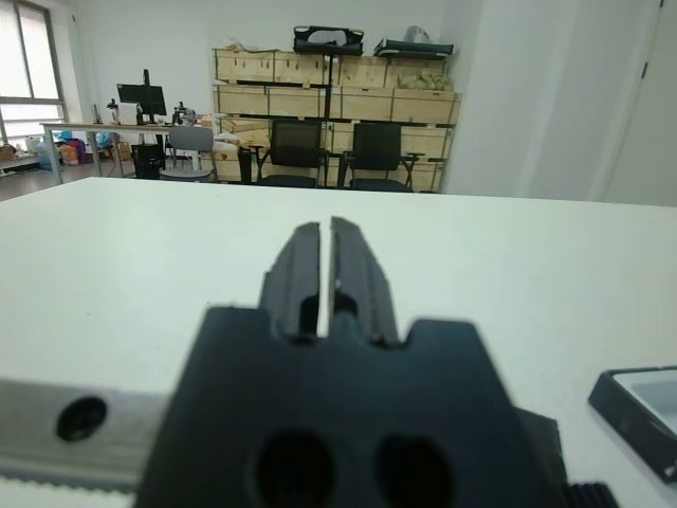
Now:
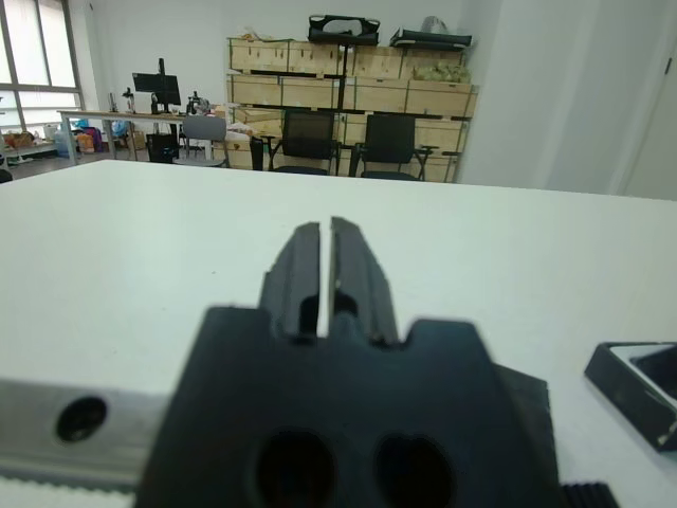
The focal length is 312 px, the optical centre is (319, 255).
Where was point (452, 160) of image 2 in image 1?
[438, 166]
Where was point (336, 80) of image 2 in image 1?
[322, 90]
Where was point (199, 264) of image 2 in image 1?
[192, 291]
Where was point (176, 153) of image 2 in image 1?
[162, 164]
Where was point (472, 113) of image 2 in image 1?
[456, 121]
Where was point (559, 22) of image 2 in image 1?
[537, 31]
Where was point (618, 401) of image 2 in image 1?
[623, 431]
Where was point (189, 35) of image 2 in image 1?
[174, 46]
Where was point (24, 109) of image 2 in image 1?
[6, 122]
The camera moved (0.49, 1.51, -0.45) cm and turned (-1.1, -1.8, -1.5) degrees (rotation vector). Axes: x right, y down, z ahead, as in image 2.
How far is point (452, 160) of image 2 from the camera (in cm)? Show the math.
Same point in image 1: (438, 166)
Lens distortion: small
Corrected for the turn = (438, 166) rotated by (1.1, 1.8, 1.5) degrees = (453, 162)
Disparity in y = 162 - 160 = 2 px, too small to triangulate
Depth by eye ≈ 281.8 cm
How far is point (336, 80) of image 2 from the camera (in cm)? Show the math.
Same point in image 1: (322, 90)
Lens distortion: small
Corrected for the turn = (322, 90) rotated by (1.1, 1.8, 1.5) degrees = (336, 82)
Disparity in y = 82 - 80 = 2 px, too small to triangulate
Depth by eye ≈ 262.2 cm
